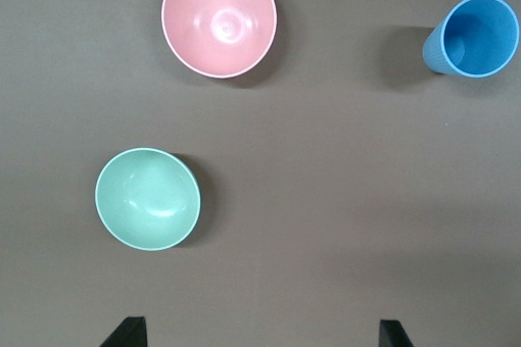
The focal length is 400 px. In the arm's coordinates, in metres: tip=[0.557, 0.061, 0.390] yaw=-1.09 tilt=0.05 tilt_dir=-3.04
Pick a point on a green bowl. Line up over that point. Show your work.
Green bowl: pixel (148, 198)
Spot straight below the gripper: (287, 181)
Gap right in the image: about -0.193 m
Gap up in the image: about -0.021 m
Image right, in the arm's axes = (cos(yaw), sin(yaw)) = (cos(-1.09), sin(-1.09)) = (0.462, -0.887)
Image up, in the arm's axes = (-sin(yaw), cos(yaw)) = (0.887, 0.462)
Move = gap right * image right + gap up * image up = -0.193 * (0.462, -0.887) + (-0.021) * (0.887, 0.462) = (-0.108, 0.161) m
Goal = tip + move = (0.557, 0.061) + (-0.108, 0.161) = (0.449, 0.222) m
Distance to move = sqrt((-0.108)^2 + 0.161^2) = 0.194 m
Lined up to begin with (within 0.02 m)? 0.194 >= 0.02, so no
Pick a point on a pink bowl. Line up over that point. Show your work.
Pink bowl: pixel (219, 14)
Spot straight below the gripper: (287, 181)
Gap right in the image: about -0.083 m
Gap up in the image: about 0.218 m
Image right, in the arm's axes = (cos(yaw), sin(yaw)) = (cos(-1.09), sin(-1.09)) = (0.462, -0.887)
Image up, in the arm's axes = (-sin(yaw), cos(yaw)) = (0.887, 0.462)
Move = gap right * image right + gap up * image up = -0.083 * (0.462, -0.887) + 0.218 * (0.887, 0.462) = (0.155, 0.174) m
Goal = tip + move = (0.557, 0.061) + (0.155, 0.174) = (0.712, 0.235) m
Distance to move = sqrt(0.155^2 + 0.174^2) = 0.233 m
Lined up to begin with (within 0.02 m)? 0.233 >= 0.02, so no
